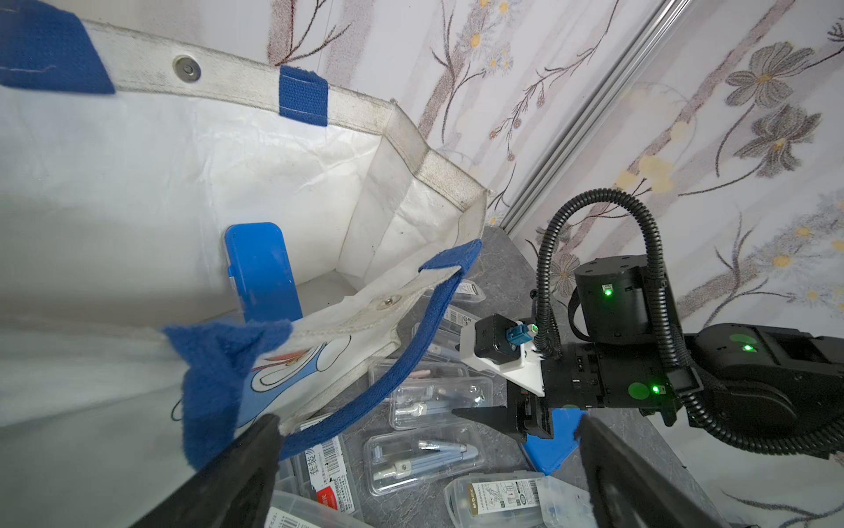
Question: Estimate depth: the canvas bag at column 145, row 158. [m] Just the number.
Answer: 0.19

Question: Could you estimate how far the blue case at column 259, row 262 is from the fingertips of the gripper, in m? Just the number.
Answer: 0.24

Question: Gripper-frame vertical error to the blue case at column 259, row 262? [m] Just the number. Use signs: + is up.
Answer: -0.04

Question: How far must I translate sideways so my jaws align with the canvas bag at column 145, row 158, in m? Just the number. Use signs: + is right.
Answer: -0.18

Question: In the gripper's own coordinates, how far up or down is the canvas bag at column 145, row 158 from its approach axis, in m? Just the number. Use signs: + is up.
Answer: 0.06

